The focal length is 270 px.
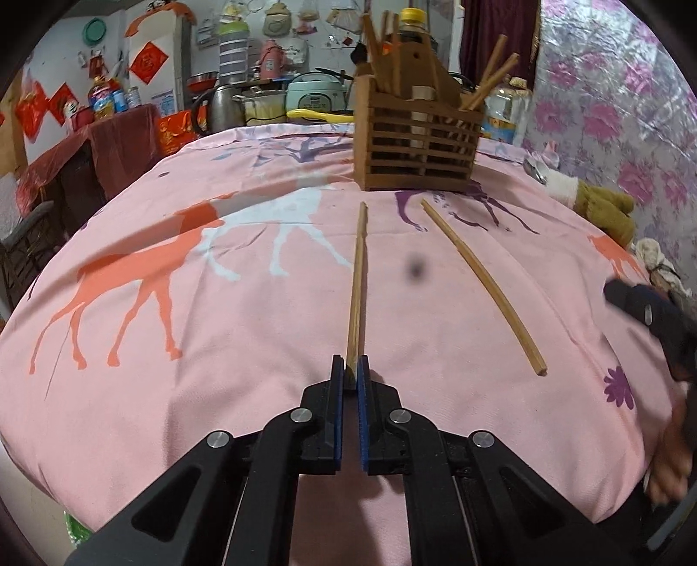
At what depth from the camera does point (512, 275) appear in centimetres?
19.2

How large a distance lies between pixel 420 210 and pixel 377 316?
0.153 metres

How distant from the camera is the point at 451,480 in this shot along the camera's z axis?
0.052m

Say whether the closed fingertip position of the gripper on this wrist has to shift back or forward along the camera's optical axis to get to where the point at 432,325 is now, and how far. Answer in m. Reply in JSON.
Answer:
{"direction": "forward", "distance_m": 0.022}

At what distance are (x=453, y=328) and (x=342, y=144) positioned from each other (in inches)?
16.94

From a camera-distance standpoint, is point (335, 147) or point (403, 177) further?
point (335, 147)

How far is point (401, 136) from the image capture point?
248mm

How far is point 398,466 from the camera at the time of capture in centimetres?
6.6

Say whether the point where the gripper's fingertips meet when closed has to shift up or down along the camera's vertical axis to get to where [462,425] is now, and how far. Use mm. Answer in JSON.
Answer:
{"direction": "down", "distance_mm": 26}

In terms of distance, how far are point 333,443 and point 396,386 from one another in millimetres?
59

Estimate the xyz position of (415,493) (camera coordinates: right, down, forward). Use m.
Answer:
(0.015, 0.046, 0.049)

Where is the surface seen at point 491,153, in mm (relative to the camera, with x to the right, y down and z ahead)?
(378, -382, 568)

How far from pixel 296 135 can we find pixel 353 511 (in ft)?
2.076

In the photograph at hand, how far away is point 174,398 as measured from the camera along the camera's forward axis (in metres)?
0.106

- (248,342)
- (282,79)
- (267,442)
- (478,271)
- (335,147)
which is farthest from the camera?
(282,79)

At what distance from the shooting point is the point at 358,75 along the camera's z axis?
0.234 meters

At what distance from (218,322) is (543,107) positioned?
95.0 centimetres

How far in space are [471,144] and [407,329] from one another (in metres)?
0.260

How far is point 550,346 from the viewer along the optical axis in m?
0.140

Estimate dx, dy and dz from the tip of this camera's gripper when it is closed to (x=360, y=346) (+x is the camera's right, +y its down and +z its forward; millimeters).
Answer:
(6, -8, 10)

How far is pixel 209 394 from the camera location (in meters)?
0.111

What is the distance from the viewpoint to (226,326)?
143 mm

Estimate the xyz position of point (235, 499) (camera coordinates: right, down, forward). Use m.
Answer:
(-0.032, 0.057, 0.055)

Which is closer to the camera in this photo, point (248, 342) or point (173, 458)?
point (173, 458)

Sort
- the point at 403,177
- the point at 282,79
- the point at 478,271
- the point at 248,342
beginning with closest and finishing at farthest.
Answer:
1. the point at 248,342
2. the point at 478,271
3. the point at 403,177
4. the point at 282,79

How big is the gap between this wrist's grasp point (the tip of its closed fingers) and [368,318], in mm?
34

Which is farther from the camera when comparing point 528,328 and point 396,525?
point 528,328
